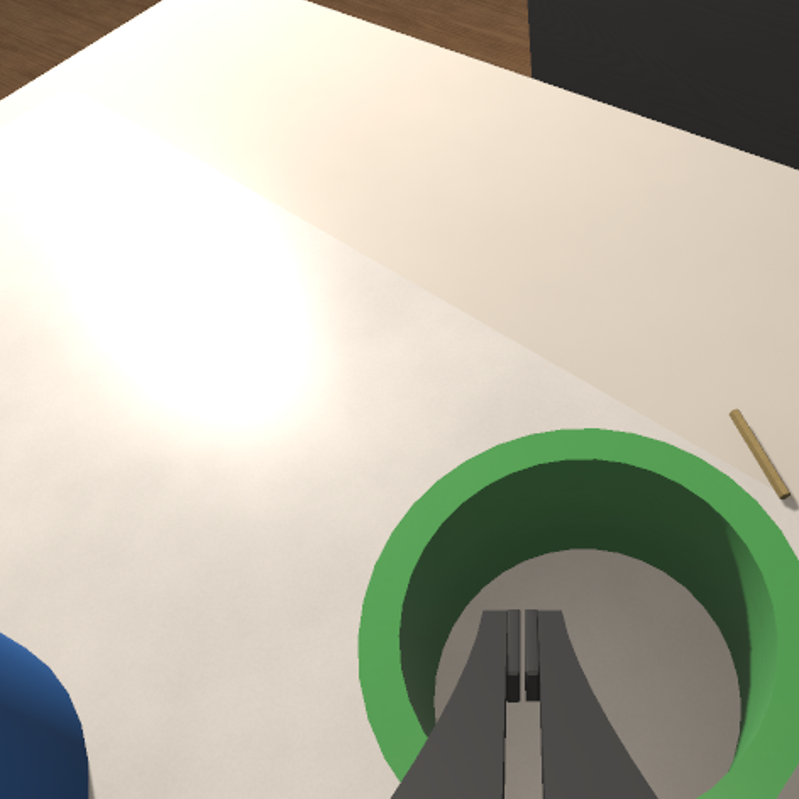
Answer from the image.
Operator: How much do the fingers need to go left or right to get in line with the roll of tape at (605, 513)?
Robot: Right by 0.8 in
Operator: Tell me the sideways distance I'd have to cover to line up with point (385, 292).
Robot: Left by 1.9 in
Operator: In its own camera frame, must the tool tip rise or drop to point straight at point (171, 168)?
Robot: Up
